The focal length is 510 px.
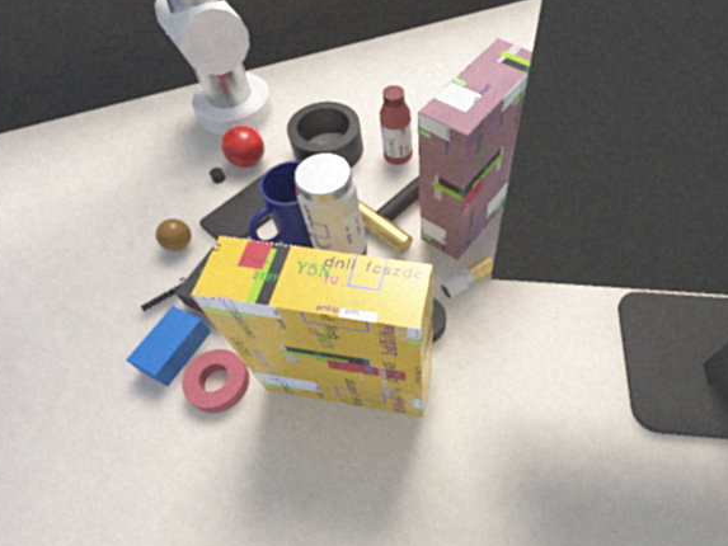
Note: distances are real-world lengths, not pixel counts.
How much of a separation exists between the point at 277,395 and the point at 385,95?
398 mm

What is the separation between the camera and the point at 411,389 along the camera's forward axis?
18.61 inches

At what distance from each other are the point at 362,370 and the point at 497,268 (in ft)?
0.494

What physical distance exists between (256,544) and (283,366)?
0.171 m

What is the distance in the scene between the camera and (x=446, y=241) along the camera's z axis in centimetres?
62.9

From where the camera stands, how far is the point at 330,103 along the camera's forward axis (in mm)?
762

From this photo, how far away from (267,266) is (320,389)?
178mm

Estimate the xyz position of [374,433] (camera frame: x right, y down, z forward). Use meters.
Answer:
(0.011, 0.170, 0.537)

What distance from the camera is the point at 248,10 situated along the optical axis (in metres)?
0.923

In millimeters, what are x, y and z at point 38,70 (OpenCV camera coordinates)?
(-536, -337, 907)

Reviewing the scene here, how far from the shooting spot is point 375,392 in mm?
504

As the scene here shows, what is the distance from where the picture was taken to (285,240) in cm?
67.0

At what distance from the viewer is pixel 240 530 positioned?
19.80 inches

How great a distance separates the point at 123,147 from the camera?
0.824 m

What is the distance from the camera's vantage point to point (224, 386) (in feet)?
1.858

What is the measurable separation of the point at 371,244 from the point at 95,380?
35.7 centimetres

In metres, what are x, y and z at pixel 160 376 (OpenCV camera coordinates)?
(-0.219, 0.112, 0.576)

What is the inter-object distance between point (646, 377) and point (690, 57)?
0.382m
